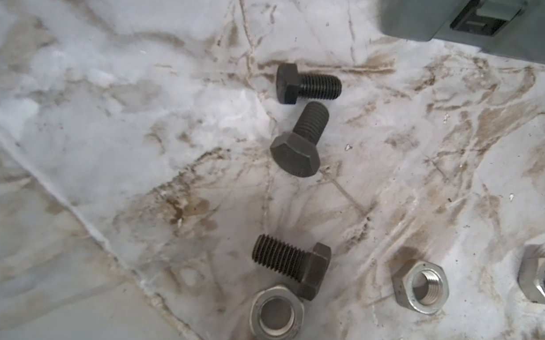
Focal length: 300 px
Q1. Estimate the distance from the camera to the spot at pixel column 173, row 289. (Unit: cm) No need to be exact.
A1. 14 cm

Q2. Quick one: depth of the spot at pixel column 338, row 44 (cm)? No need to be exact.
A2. 17 cm

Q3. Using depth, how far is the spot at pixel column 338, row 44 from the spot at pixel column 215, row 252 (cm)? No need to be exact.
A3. 12 cm

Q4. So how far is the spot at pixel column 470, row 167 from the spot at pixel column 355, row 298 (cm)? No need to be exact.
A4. 10 cm

